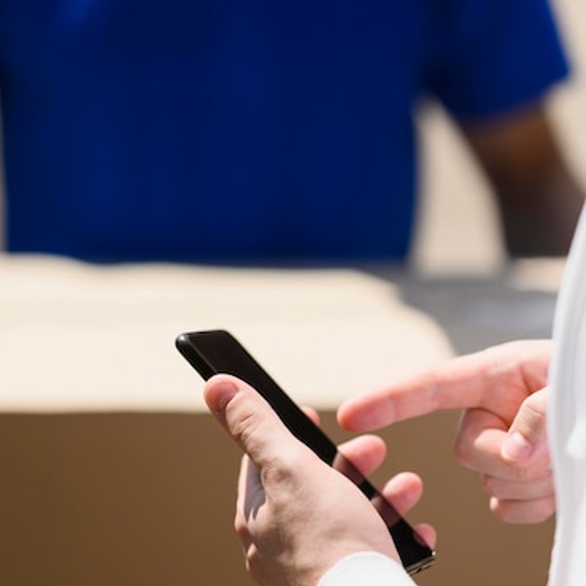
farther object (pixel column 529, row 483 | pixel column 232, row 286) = Pixel column 232, row 286
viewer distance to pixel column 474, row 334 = 1179 mm
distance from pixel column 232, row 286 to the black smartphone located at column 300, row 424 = 309 mm
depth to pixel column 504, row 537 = 1081 mm
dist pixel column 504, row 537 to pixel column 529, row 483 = 99 mm
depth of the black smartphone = 978 mm
